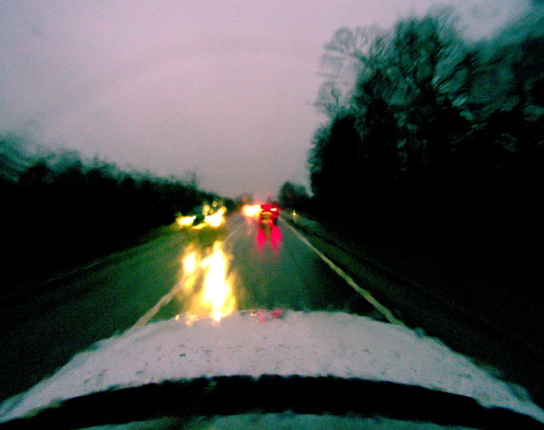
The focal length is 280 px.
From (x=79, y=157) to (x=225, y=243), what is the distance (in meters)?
25.2

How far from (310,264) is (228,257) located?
2.39 m

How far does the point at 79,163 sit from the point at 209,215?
18507 millimetres

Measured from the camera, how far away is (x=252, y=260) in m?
7.75

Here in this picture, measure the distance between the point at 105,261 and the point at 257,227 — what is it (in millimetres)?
13627

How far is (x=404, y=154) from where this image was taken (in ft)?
63.1

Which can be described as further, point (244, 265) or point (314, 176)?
point (314, 176)

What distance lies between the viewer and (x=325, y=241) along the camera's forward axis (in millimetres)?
12325

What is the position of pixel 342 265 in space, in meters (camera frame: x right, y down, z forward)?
(1.77, 1.24, 7.21)

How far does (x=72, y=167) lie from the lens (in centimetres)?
2607

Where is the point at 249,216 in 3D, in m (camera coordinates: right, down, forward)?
(-1.77, 0.08, 21.82)

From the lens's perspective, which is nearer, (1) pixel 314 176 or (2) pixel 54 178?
(2) pixel 54 178

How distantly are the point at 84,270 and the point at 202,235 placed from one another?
7.97 m

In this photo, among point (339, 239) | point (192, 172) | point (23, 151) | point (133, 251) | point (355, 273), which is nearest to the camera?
point (355, 273)

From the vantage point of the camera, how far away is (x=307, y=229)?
61.5 ft

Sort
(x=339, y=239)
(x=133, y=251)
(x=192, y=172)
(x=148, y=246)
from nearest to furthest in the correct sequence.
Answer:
(x=133, y=251) < (x=148, y=246) < (x=339, y=239) < (x=192, y=172)

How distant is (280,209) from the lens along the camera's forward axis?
21.8 m

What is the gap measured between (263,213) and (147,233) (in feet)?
30.1

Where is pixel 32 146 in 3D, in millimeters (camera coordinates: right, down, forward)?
(-20369, -5729, 23007)

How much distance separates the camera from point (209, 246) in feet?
51.0

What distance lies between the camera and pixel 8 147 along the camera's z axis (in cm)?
2079

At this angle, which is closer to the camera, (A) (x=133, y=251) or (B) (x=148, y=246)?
(A) (x=133, y=251)

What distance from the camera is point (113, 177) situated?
692 inches
